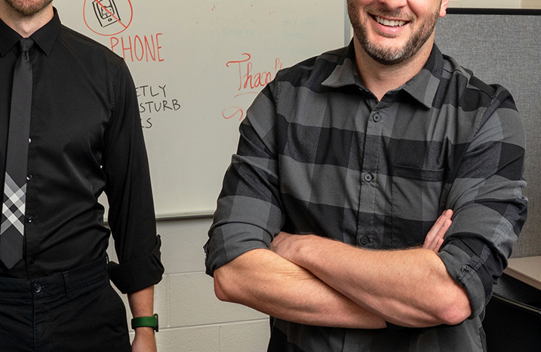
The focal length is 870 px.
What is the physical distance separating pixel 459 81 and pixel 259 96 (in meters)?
0.33

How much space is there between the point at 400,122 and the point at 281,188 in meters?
0.23

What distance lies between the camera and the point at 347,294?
1309 mm

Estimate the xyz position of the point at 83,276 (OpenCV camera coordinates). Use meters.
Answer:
(-0.42, 0.22, 1.97)

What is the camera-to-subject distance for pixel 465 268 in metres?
1.26

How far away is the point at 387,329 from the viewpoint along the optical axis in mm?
1341

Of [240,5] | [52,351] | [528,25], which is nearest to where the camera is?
[52,351]

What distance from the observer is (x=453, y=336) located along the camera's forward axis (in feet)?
4.37

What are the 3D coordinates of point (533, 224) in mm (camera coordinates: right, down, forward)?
(852, 158, 2764)

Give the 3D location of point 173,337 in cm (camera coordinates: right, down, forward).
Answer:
(-36, 61, 332)

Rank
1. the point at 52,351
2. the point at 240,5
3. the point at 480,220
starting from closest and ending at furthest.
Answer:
the point at 480,220, the point at 52,351, the point at 240,5

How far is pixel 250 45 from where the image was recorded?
126 inches

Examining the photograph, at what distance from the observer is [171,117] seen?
10.4ft

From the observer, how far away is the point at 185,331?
3.33 m

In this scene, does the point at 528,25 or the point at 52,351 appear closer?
the point at 52,351

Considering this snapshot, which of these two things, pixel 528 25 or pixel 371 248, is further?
pixel 528 25

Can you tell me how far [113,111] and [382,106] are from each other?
0.85 m

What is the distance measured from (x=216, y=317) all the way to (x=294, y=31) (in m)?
1.13

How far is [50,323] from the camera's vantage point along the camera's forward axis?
75.5 inches

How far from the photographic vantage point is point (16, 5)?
1.95 m

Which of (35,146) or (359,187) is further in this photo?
(35,146)

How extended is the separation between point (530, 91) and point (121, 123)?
1.34m

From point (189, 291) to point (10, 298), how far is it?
4.74ft
